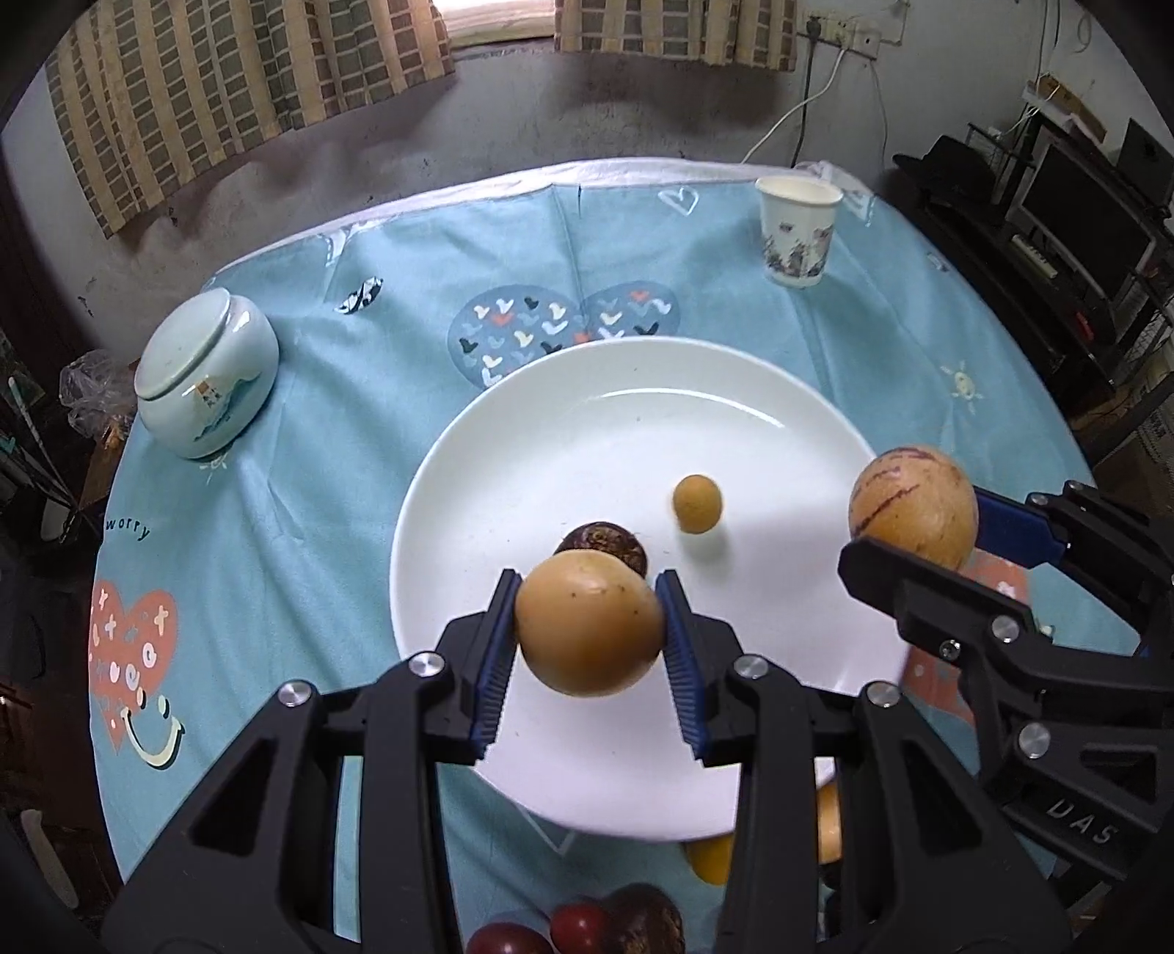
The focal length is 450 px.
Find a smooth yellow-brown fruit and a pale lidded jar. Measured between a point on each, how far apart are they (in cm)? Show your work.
Smooth yellow-brown fruit: at (588, 632), depth ≈ 9.2 cm
Pale lidded jar: at (206, 382), depth ≈ 22.3 cm
Difference in the image plane ≈ 27.6 cm
Depth difference = 22.3 - 9.2 = 13.1 cm
Distance = √(difference in the image plane² + depth difference²) = √(27.6² + 13.1²) = 30.6 cm
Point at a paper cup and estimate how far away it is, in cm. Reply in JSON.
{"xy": [797, 232], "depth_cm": 28.7}
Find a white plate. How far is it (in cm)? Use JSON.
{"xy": [793, 412], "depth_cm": 23.8}
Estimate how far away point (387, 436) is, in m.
0.263
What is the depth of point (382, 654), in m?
0.197
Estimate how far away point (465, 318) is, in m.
0.316
